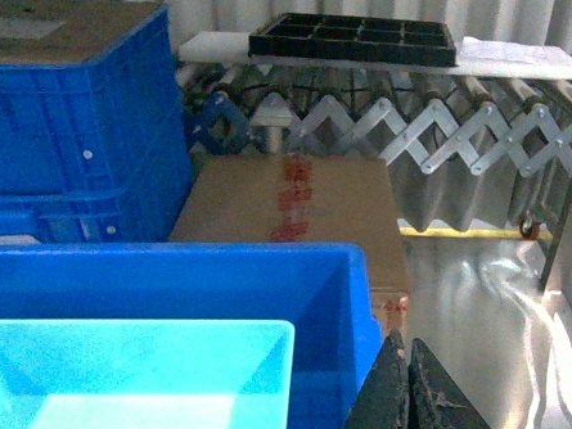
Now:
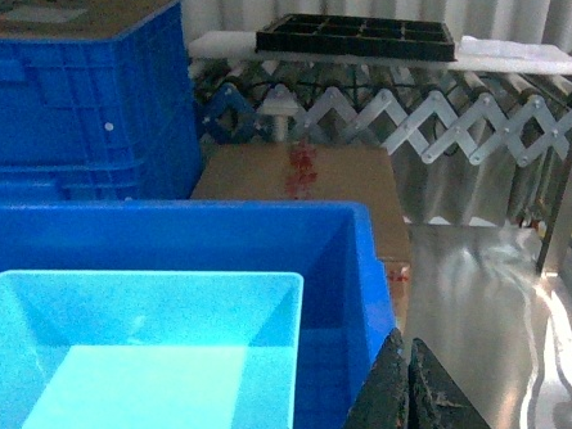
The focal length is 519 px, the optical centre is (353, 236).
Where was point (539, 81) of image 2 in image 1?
[543, 85]
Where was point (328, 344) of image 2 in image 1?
[321, 391]
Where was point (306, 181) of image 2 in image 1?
[301, 198]
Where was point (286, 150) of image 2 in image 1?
[280, 164]
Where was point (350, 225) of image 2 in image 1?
[344, 270]
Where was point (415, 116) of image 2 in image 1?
[415, 125]
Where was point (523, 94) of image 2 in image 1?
[527, 102]
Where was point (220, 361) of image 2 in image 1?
[206, 412]
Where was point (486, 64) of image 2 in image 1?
[488, 69]
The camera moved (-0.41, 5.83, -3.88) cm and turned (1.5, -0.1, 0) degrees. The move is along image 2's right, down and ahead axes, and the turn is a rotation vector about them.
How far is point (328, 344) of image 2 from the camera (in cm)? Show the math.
In image 1: (321, 391)
Lens distortion: small
Without the rotation = (321, 391) rotated by (-1.5, 0.1, 0) degrees = (322, 406)
Parallax in y = 406 - 344 = 62 px
Pixels from centre = 406 - 236 = 170 px
Depth = (focal length * move down - pixels from centre * move ahead) / parallax = (519 * 5.83 - 170 * (-3.88)) / 62 = (3025.77 - (-659.6)) / 62 = 3685.37 / 62 = 59.4 cm
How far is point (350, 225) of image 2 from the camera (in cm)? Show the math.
In image 1: (344, 270)
Lens distortion: small
Without the rotation = (344, 270) rotated by (-1.5, 0.1, 0) degrees = (345, 284)
Parallax in y = 284 - 225 = 59 px
Pixels from centre = 284 - 236 = 48 px
Depth = (focal length * move down - pixels from centre * move ahead) / parallax = (519 * 5.83 - 48 * (-3.88)) / 59 = (3025.77 - (-186.24)) / 59 = 3212.01 / 59 = 54.4 cm
